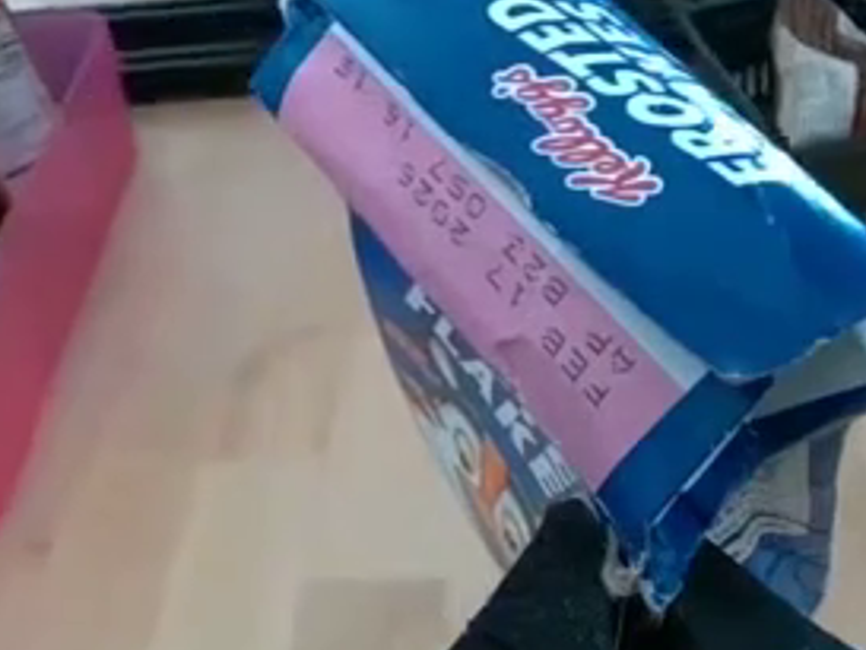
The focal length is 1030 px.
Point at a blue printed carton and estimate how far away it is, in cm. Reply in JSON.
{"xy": [642, 305], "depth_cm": 8.0}
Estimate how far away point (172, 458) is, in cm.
37.5
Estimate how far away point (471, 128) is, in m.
0.091
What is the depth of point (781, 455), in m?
0.087
